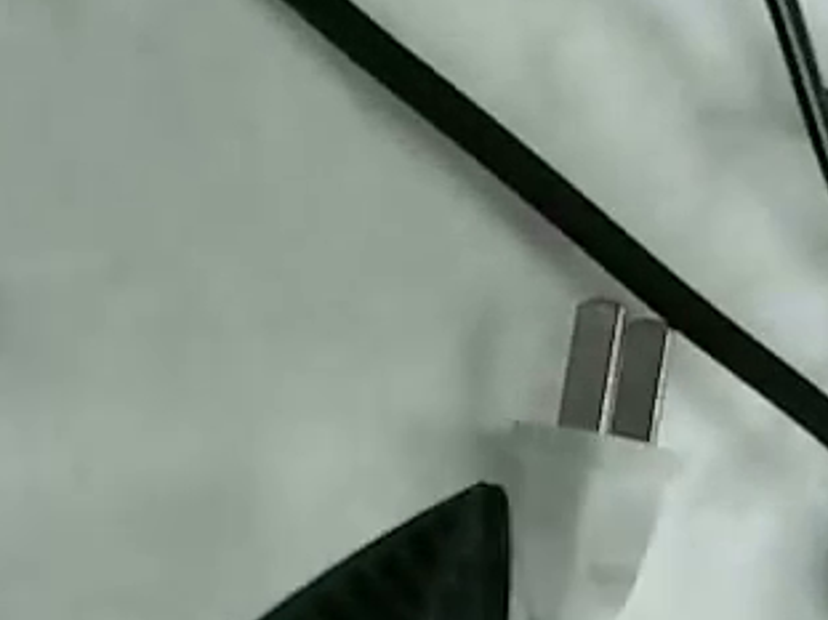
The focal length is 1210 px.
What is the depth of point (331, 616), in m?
0.11
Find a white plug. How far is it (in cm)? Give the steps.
Position in the image: (589, 482)
Opposite edges: (515, 530), (653, 530)
Span in pixels = 653 - 515 = 138 px
True span: about 1.5 cm
Depth = focal length * true span / span in pixels = 1210 * 1.5 / 138 = 13.2 cm
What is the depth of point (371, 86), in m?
0.15
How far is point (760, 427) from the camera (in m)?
0.16
